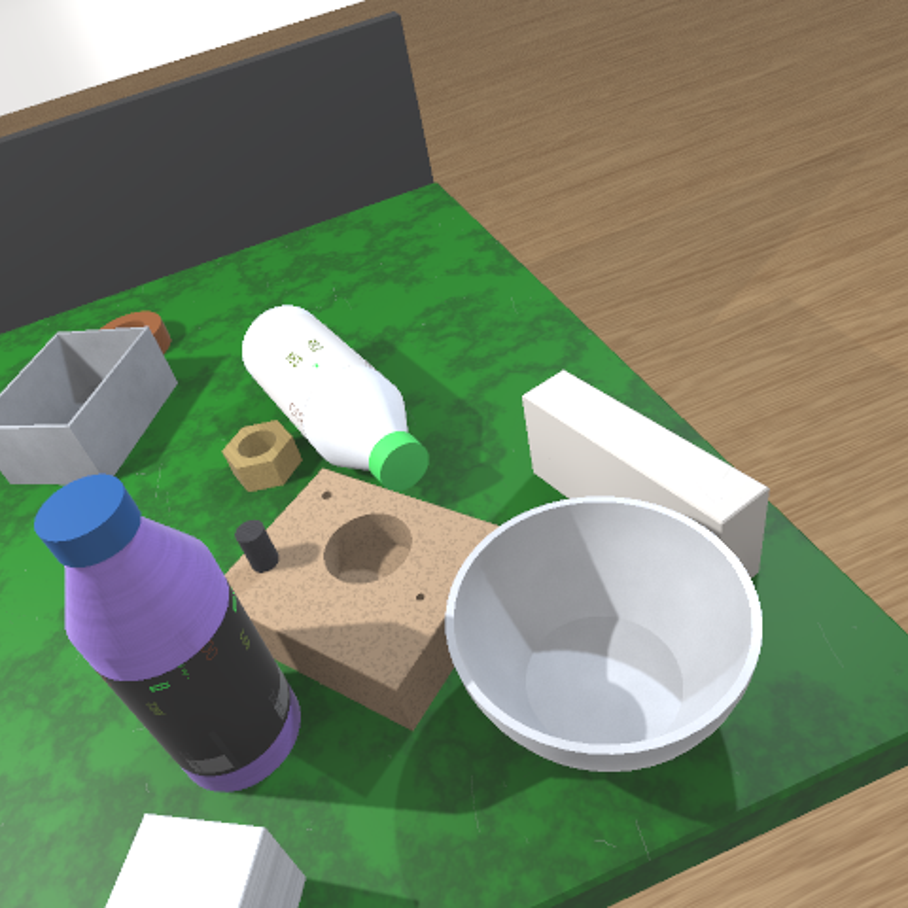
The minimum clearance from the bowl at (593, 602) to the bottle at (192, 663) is 76 millimeters.
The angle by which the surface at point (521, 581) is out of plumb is 25 degrees.
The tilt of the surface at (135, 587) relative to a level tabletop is 63 degrees.
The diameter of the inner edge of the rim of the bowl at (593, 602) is 109 millimeters.
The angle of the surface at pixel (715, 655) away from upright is 29 degrees.
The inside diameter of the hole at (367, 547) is 44 millimeters.
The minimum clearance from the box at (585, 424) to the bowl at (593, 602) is 6 millimeters.
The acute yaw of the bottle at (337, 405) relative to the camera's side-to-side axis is 56 degrees.
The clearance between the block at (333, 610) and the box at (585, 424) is 52 millimeters.
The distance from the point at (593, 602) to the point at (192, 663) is 175 millimeters.
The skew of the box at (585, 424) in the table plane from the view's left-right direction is 54 degrees.
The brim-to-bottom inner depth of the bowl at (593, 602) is 51 millimeters.
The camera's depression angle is 42 degrees.
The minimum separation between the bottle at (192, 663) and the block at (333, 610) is 8 millimeters.
